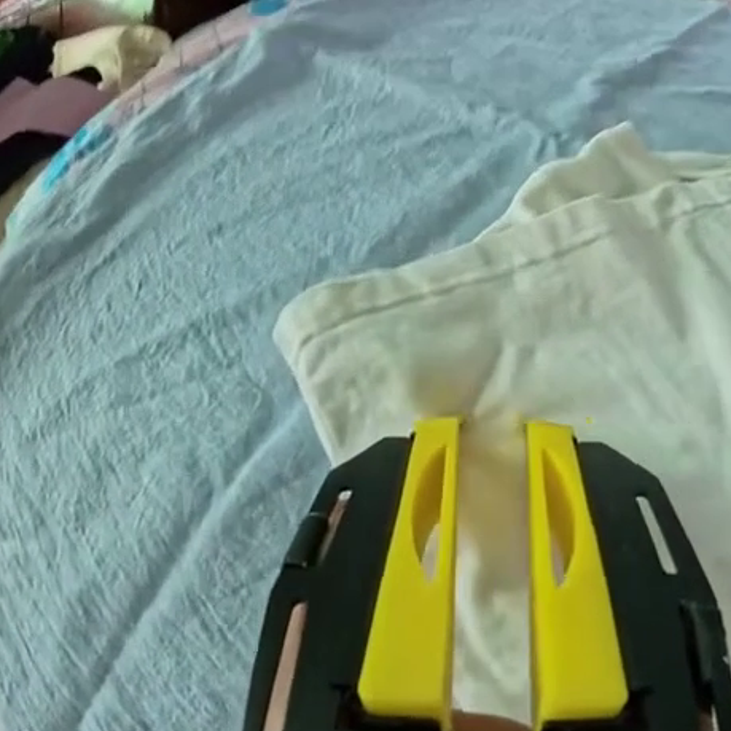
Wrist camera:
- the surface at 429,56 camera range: 430 mm
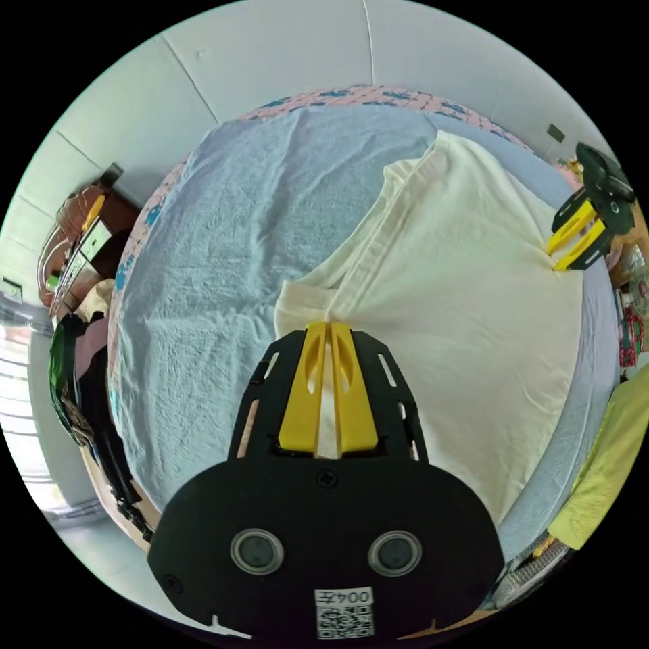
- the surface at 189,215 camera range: 313 mm
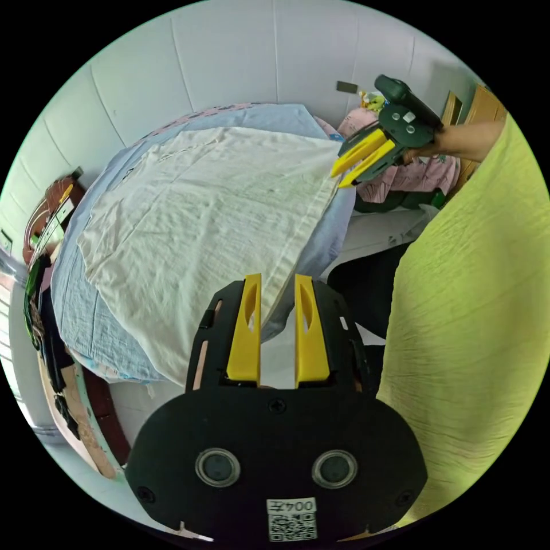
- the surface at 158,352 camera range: 227 mm
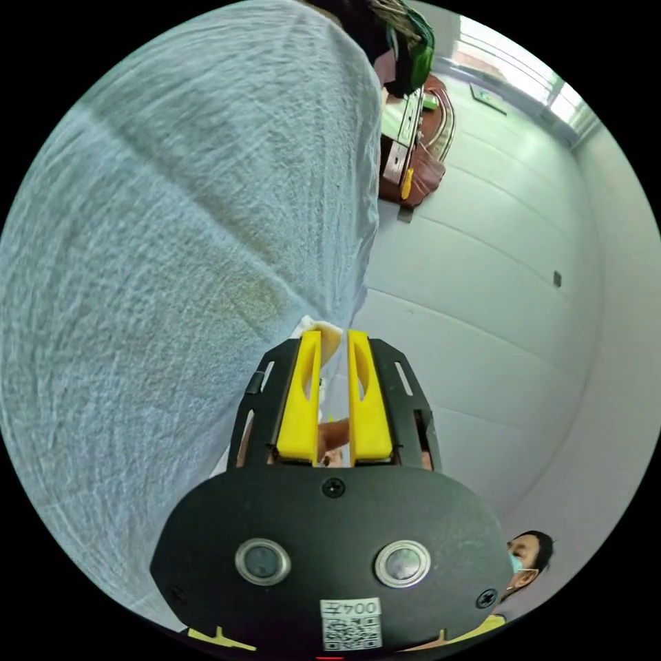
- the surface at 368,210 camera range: 416 mm
